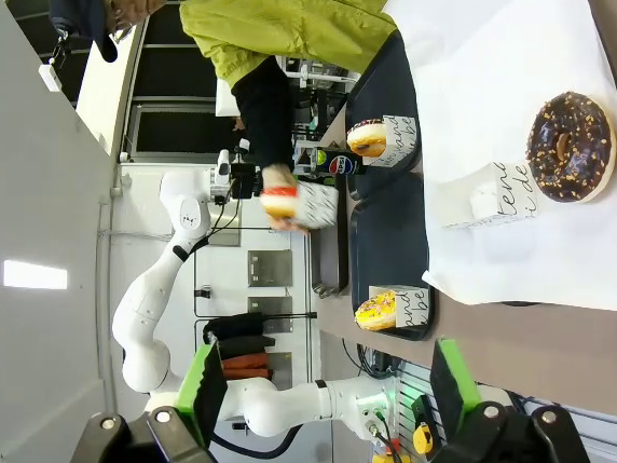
Q1. what is distance of the spot at pixel 309,37 to the camera
Give it in mm. Roughly is fine.
A1. 723 millimetres or so.

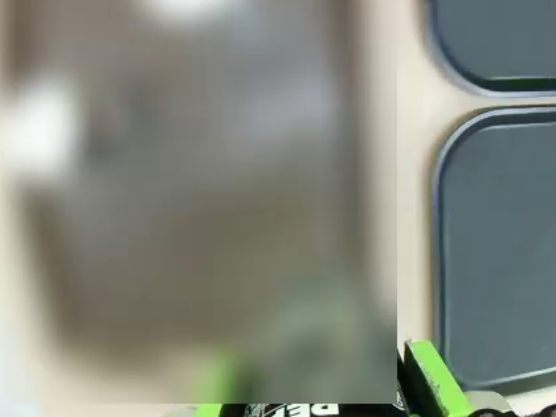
Q2. what is distance of the spot at pixel 550,279 to the camera
Give it in mm. Roughly is fine.
A2. 372 millimetres or so.

